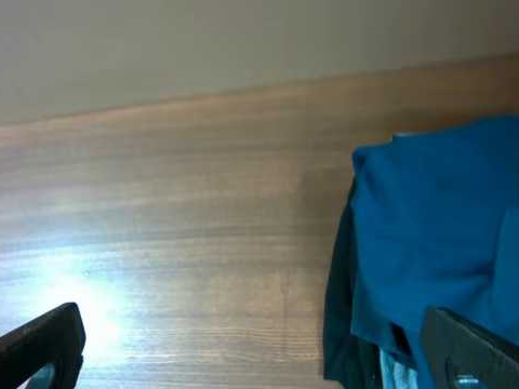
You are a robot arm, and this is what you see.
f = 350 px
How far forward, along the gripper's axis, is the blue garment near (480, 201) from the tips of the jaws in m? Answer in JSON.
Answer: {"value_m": 0.202}
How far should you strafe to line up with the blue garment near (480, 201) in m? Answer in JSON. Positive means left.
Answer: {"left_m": -0.191}
